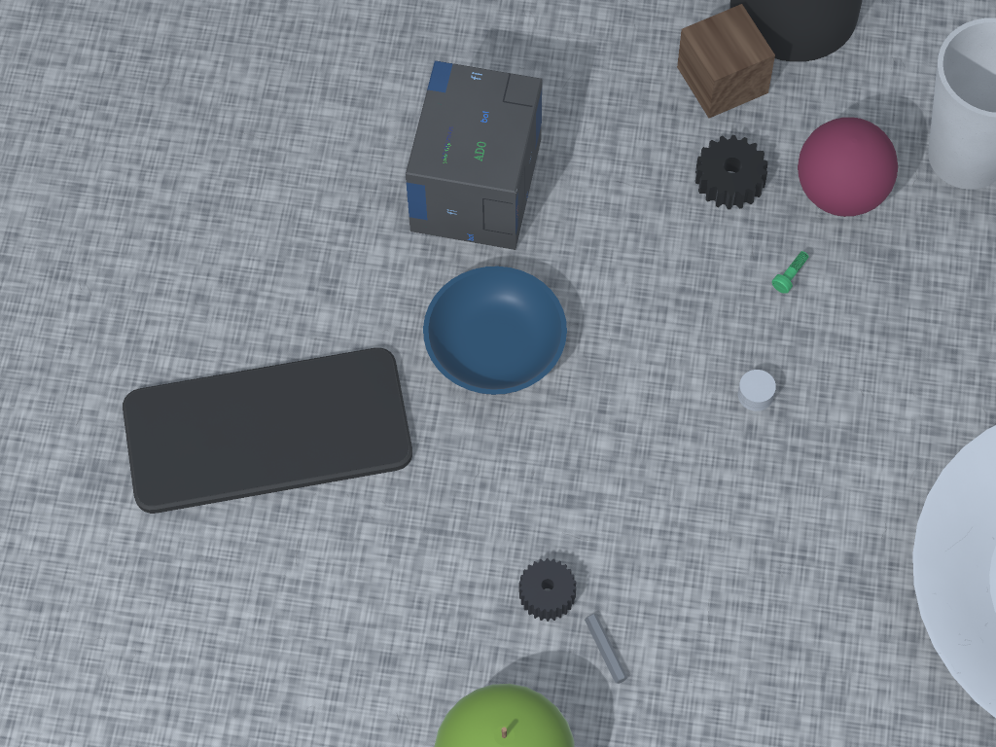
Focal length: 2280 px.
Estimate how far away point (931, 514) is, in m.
1.222
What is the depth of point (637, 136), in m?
1.350
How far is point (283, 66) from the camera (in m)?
1.374
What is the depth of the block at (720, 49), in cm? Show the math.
Actual span ≈ 5.5 cm
Endpoints: (707, 18), (743, 102)
Apparent span = √((743 − 707)² + (102 − 18)²) = 91 px
Distance = focal length × actual span / apparent span = 2280 × 5.5 / 91 = 137.8 cm
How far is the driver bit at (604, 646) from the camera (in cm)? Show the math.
Actual span ≈ 3.9 cm
Endpoints: (590, 616), (622, 681)
Apparent span = √((622 − 590)² + (681 − 616)²) = 72 px
Distance = focal length × actual span / apparent span = 2280 × 3.9 / 72 = 123.5 cm
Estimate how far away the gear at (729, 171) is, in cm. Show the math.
Actual span ≈ 4.0 cm
Endpoints: (697, 166), (766, 178)
Apparent span = √((766 − 697)² + (178 − 166)²) = 70 px
Distance = focal length × actual span / apparent span = 2280 × 4.0 / 70 = 130.3 cm
